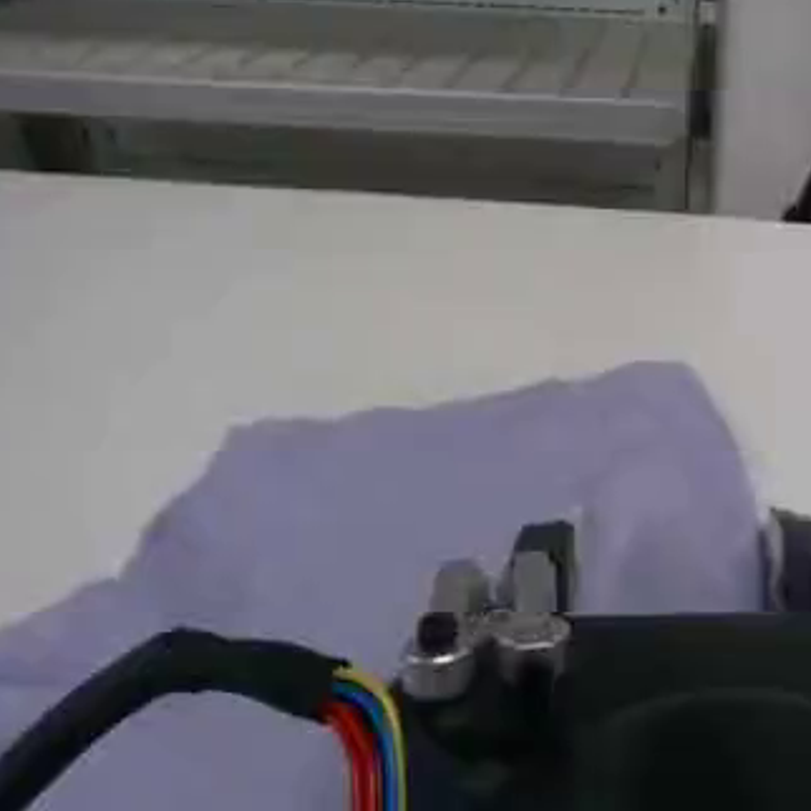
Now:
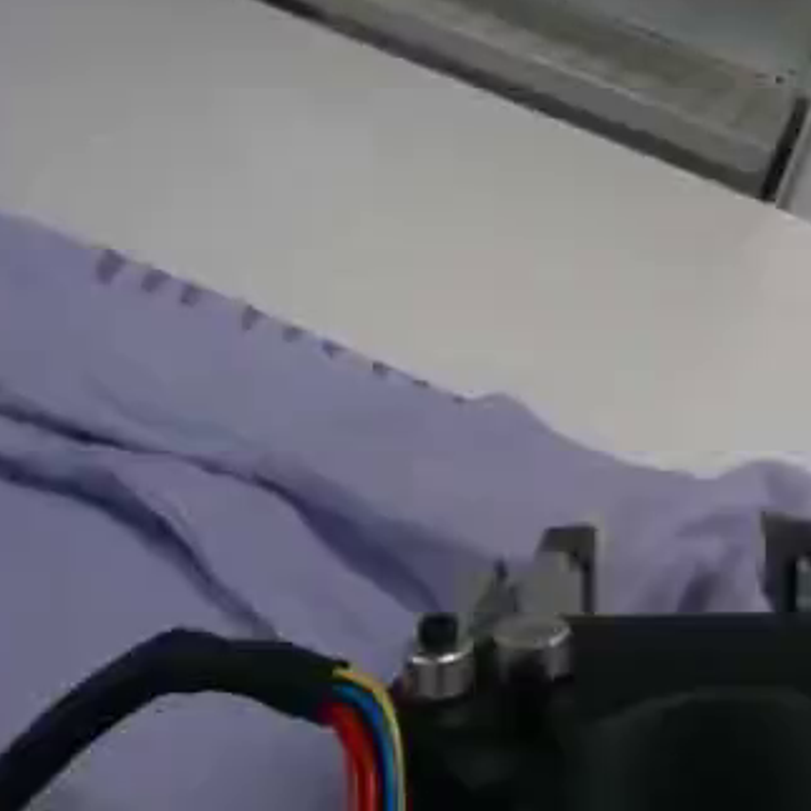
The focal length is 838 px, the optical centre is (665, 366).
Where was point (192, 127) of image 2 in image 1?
out of view
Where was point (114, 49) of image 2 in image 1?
out of view
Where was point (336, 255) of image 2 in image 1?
out of view
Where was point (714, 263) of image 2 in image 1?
[680, 383]
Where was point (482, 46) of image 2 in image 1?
[281, 94]
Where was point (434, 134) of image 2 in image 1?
[149, 307]
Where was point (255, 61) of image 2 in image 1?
out of view
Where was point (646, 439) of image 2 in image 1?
out of view
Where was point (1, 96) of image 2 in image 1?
out of view
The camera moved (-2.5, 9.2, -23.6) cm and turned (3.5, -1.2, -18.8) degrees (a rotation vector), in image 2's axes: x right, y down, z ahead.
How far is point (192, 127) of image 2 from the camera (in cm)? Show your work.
Same point in image 1: out of view, so can't triangulate
Estimated depth ~ 47.2 cm
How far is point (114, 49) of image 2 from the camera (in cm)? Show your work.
Same point in image 1: out of view, so can't triangulate
Estimated depth ~ 53.2 cm
